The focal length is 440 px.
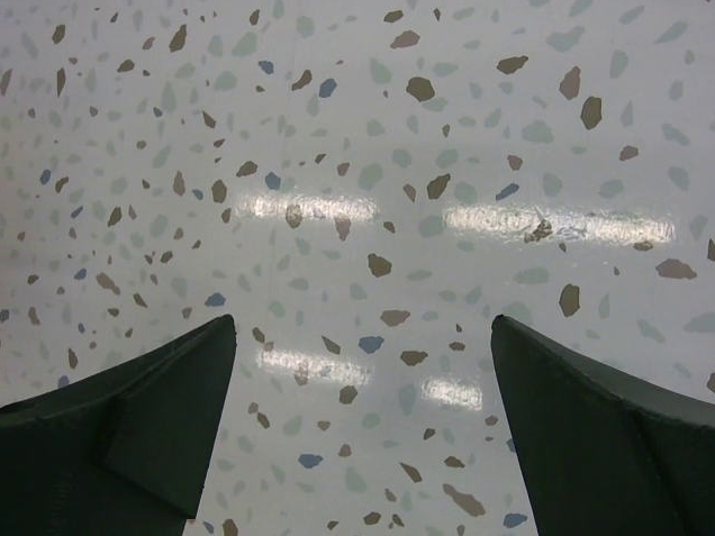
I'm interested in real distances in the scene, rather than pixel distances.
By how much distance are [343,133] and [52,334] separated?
336mm

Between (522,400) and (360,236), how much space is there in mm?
216

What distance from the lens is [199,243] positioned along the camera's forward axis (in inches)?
14.46

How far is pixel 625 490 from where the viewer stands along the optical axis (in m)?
0.072

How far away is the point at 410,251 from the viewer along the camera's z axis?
0.310 metres

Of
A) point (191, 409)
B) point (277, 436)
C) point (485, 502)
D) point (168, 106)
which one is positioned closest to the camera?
point (191, 409)

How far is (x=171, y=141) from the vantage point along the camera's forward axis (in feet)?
1.241

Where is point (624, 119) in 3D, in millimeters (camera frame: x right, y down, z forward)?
(165, -92, 269)

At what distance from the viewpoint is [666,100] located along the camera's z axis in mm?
262

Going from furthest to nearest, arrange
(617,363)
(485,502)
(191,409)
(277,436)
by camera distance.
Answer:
(277,436)
(485,502)
(617,363)
(191,409)

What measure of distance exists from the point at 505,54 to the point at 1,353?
20.80 inches

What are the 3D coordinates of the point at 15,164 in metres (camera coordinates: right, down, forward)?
(-0.337, -0.102, 0.438)

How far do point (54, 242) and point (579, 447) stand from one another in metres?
0.474

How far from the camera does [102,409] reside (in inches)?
2.98

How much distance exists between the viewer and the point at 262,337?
13.68 inches

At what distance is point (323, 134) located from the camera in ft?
1.094

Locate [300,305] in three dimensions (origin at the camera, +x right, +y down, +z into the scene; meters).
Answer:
(-0.043, 0.028, 0.337)

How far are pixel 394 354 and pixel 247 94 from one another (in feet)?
0.765

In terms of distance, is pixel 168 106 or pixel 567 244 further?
pixel 168 106

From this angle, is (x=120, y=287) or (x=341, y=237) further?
(x=120, y=287)

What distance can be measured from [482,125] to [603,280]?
12.7 centimetres

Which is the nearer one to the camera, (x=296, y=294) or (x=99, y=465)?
(x=99, y=465)

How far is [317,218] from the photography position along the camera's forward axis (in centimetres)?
33.4
